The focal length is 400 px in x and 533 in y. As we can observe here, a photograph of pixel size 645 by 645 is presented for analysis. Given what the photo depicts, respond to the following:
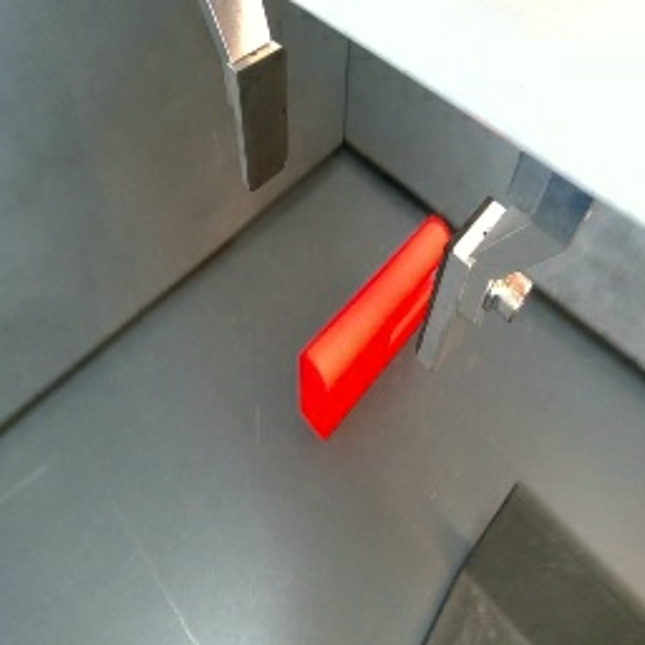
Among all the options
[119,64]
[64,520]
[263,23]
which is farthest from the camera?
[119,64]

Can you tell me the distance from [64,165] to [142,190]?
41mm

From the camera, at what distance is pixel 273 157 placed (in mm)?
173

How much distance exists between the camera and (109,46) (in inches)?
9.00

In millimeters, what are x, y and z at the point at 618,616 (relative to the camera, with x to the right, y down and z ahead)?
(120, 86, 155)

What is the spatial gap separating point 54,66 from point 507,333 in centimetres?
29.3

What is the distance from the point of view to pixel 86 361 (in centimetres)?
23.5

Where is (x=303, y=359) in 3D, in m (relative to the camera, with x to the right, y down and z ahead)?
(-0.005, 0.012, 0.187)

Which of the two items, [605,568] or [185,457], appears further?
[185,457]

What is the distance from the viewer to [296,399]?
0.754 feet

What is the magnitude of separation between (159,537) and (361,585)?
3.93 inches

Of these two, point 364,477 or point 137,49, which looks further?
point 137,49

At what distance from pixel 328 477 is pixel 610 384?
18.1cm

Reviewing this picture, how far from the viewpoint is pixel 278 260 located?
0.910 feet

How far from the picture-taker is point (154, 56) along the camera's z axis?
24.2 centimetres

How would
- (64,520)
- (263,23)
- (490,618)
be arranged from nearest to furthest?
(263,23), (490,618), (64,520)

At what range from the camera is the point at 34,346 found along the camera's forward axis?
0.215m

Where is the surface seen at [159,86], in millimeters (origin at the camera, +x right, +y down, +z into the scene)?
(-97, -112, 245)

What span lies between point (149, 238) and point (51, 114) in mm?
69

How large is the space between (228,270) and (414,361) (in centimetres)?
13.2

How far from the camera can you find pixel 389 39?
8.1 cm

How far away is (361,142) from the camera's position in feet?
1.051

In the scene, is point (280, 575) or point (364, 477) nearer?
point (280, 575)
